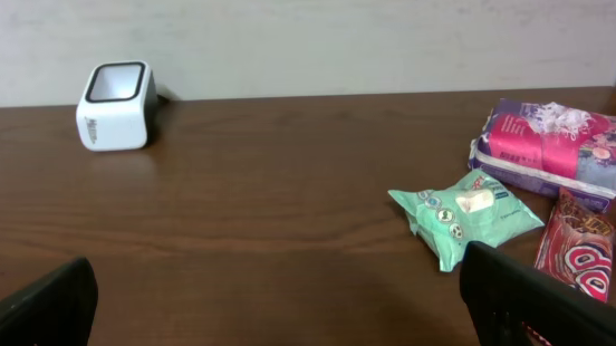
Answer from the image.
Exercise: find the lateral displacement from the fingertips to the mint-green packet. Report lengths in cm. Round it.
right: 17
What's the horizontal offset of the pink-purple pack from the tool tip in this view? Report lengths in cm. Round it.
right: 27
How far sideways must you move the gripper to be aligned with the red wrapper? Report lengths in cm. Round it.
right: 24
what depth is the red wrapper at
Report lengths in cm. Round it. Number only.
28
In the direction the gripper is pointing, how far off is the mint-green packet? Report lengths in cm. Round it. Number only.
19
